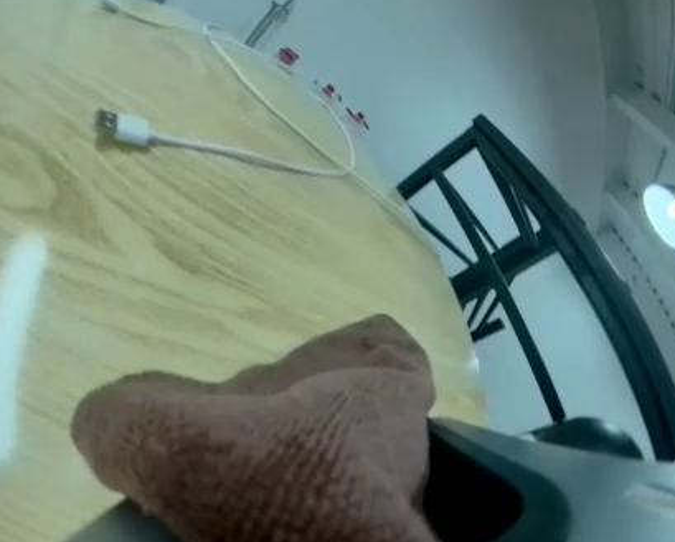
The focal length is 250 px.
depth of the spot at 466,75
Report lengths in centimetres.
138.5
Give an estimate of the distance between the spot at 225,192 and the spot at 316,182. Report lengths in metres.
0.091
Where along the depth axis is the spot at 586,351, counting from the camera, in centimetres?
265.8
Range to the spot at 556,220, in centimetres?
39.5
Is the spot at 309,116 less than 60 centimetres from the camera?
yep
